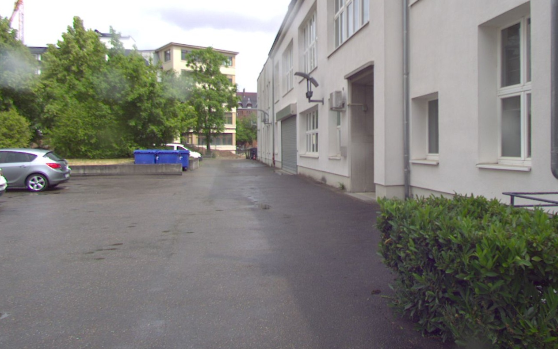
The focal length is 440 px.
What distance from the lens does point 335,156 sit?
16.1 meters

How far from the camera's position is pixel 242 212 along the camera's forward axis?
430 inches

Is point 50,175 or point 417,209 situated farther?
point 50,175

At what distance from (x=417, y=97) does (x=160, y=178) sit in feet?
48.8

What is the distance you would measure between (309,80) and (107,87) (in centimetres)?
1756

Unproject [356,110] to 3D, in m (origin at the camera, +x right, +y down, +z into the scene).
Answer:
(2.36, -1.88, 13.24)

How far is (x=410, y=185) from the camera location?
10248mm

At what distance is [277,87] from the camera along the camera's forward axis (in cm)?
3350

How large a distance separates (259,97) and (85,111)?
18.1 m

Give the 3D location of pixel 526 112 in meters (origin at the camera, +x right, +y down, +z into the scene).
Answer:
(3.94, -0.95, 6.64)

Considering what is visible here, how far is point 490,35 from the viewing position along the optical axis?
23.8ft

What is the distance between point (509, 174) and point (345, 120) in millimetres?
7405

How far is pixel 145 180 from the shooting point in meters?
21.4

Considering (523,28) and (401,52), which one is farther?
(401,52)

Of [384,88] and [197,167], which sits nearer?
[384,88]

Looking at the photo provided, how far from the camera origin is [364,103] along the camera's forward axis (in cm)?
1323

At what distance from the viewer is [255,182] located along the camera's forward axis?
62.3 ft

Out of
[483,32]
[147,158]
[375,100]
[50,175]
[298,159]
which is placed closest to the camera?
[483,32]

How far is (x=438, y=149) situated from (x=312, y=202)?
11.6 ft

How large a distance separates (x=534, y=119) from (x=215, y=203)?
28.0 ft

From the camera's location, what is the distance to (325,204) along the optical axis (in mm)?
11353

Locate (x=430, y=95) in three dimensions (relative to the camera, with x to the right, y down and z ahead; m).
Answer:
(3.39, -1.71, 9.50)

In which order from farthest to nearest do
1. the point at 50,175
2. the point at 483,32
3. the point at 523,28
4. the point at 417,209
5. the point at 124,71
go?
the point at 124,71
the point at 50,175
the point at 417,209
the point at 483,32
the point at 523,28
